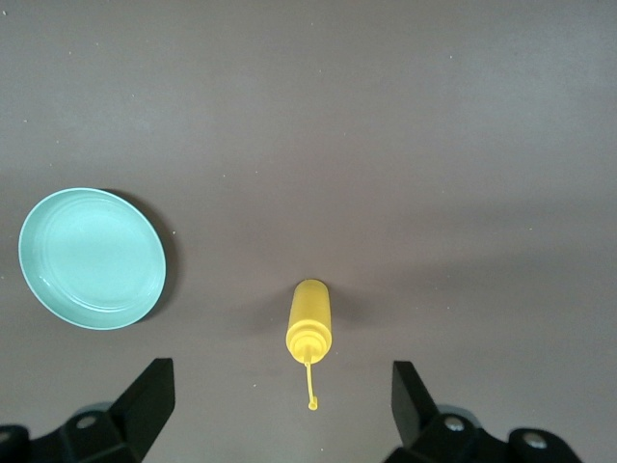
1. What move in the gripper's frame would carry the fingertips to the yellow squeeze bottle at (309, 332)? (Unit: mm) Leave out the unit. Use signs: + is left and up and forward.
(-12, -66, 209)
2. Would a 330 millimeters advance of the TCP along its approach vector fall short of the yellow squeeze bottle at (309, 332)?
no
